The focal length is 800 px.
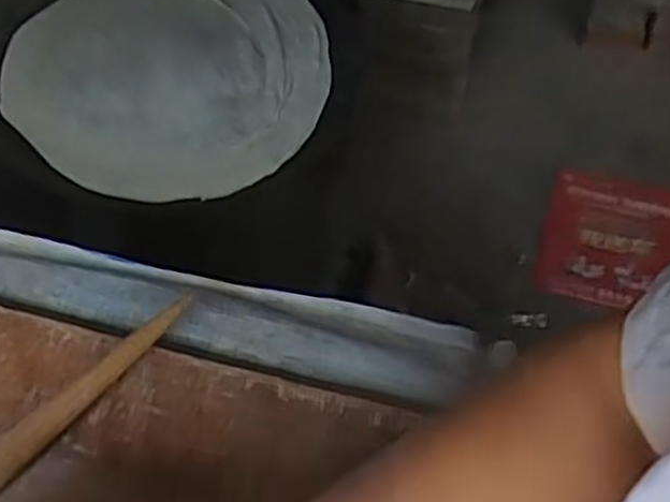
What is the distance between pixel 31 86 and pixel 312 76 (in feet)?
0.917

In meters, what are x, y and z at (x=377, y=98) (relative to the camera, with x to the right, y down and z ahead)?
(0.073, -0.264, 1.369)

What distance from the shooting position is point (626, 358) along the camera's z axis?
1.014 ft

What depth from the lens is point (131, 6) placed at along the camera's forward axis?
825 mm

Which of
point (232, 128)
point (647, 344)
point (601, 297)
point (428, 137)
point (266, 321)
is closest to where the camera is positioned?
point (647, 344)

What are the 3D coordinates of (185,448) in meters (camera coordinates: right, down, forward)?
(-0.078, 0.102, 0.418)

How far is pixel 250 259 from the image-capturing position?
1022 mm

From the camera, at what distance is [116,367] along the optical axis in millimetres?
428

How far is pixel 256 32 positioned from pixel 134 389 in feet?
1.644

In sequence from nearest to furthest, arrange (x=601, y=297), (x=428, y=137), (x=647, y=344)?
(x=647, y=344) → (x=601, y=297) → (x=428, y=137)

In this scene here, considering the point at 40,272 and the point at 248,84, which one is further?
the point at 248,84

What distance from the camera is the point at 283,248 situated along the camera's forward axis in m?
1.036

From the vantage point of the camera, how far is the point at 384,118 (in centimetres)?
139.7

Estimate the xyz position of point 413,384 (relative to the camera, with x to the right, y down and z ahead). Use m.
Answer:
(0.043, 0.073, 0.455)

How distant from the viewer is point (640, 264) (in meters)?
1.247

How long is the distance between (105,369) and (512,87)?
1.221 m

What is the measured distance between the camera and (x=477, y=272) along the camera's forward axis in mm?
1272

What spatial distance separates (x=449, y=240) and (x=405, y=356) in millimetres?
818

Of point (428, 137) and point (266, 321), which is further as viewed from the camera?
point (428, 137)

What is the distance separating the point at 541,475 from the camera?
318 millimetres

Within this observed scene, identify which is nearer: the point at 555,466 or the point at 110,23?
the point at 555,466

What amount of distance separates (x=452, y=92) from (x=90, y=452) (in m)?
1.119

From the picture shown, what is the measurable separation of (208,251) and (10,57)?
1.106ft
